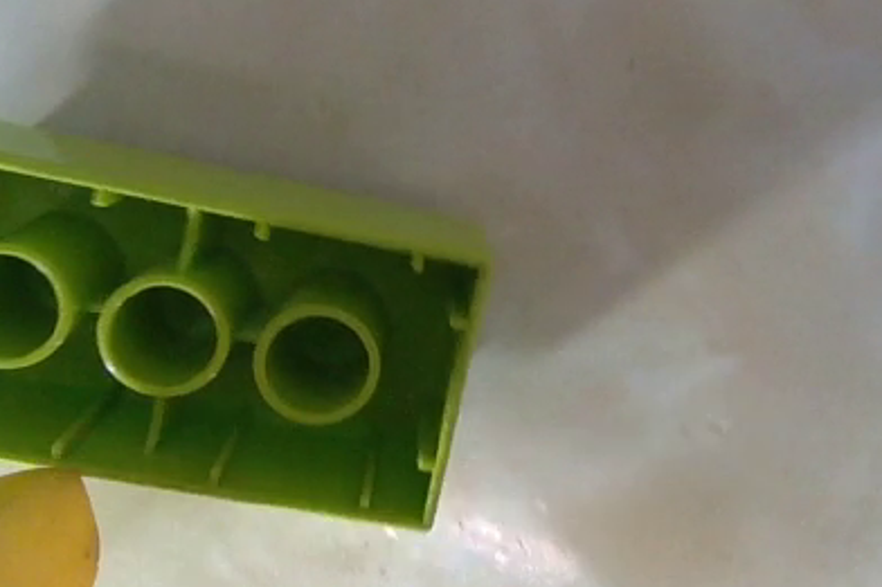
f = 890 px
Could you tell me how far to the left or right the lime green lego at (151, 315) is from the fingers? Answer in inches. Left by 1.8 in.
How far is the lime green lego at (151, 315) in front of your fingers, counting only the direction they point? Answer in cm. 1.9 cm.
